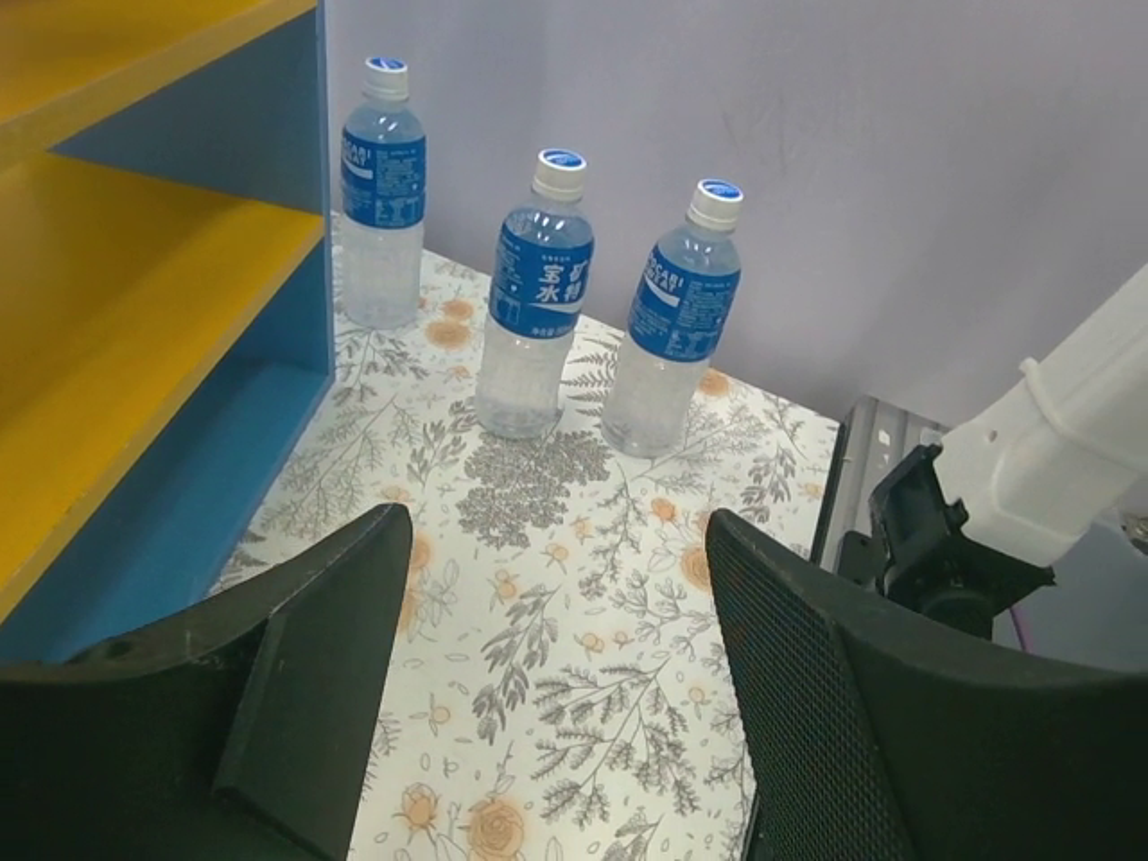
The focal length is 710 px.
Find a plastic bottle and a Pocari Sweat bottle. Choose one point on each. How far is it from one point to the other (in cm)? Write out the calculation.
Plastic bottle: at (384, 142), depth ~ 50.3 cm
Pocari Sweat bottle: at (691, 277), depth ~ 45.0 cm
Gap in the image plane ~ 23.7 cm
Depth gap = 50.3 - 45.0 = 5.3 cm
Straight-line distance = sqrt(gap in the image plane**2 + depth gap**2) = sqrt(23.7**2 + 5.3**2) = 24.3 cm
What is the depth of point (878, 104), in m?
0.525
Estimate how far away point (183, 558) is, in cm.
40.2
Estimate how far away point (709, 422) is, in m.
0.600
